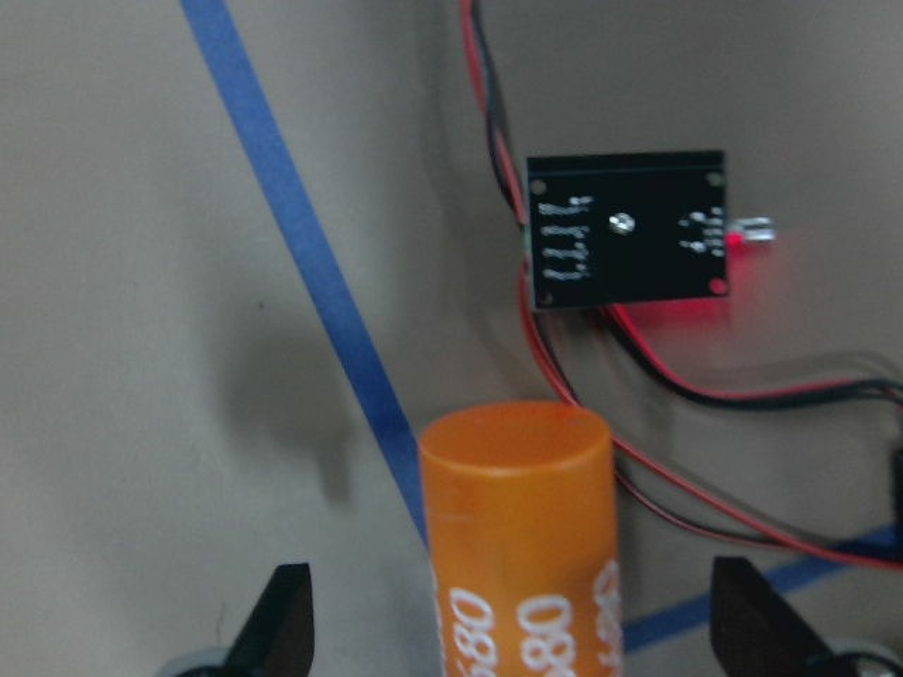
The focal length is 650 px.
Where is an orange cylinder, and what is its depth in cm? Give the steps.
Pixel: (518, 478)
Edge pixels: (430, 545), (615, 536)
Size in the image = sqrt((615 - 430)^2 + (545 - 536)^2) = 185 px
True size: about 4.2 cm
Depth = focal length * true size / size in the image = 650 * 4.2 / 185 = 14.8 cm
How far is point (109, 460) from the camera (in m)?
0.18
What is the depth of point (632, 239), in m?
0.16
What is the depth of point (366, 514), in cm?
18.3
